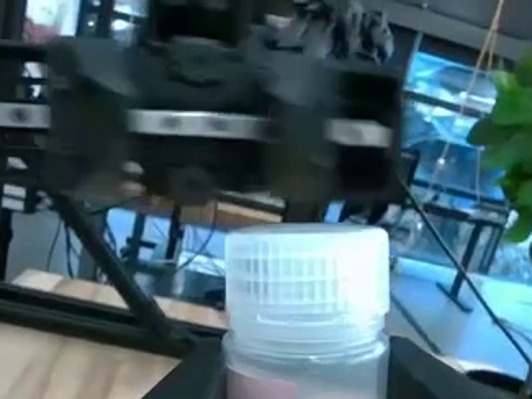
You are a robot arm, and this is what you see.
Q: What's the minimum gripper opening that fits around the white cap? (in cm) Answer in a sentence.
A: The width across the white cap works out to 1.7 cm.
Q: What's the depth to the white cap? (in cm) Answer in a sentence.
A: Along the camera's viewing axis, the white cap is 9.0 cm out.
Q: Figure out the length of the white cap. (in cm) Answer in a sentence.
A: Tip to tip, the white cap measures about 2.9 cm.
